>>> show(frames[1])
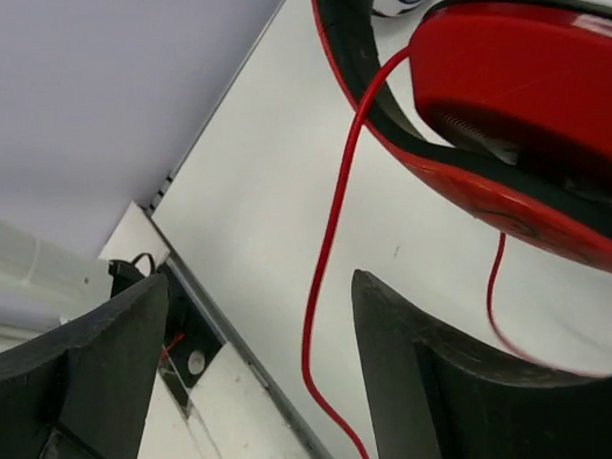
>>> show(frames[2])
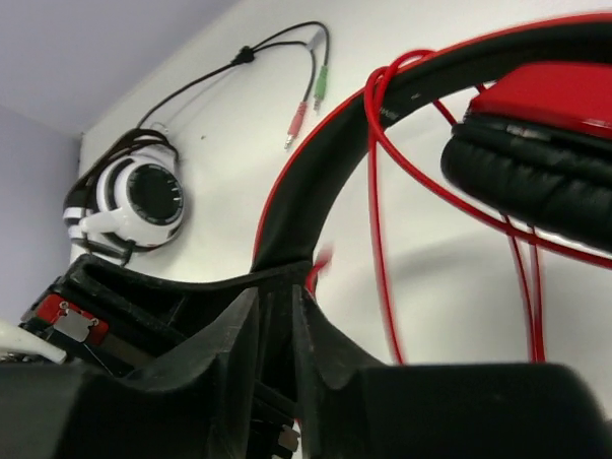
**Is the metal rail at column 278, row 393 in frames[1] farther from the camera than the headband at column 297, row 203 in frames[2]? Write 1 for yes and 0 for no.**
1

